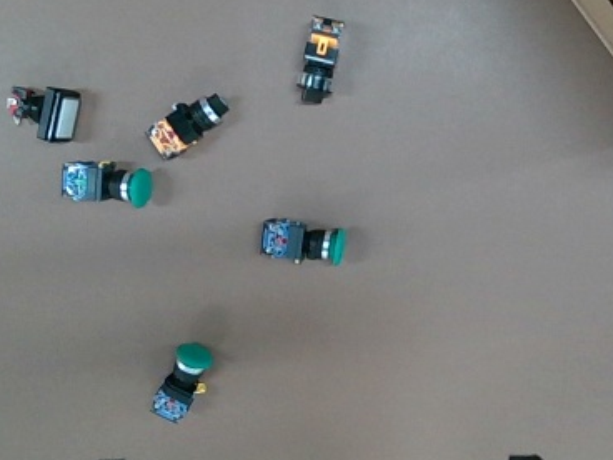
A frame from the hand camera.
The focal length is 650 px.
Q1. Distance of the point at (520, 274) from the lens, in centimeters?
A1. 63.5 cm.

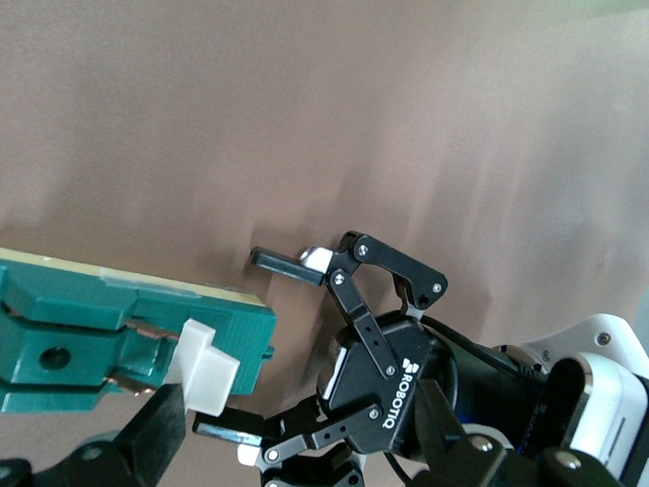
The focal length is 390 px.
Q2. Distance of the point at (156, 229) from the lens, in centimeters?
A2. 18.3 cm.

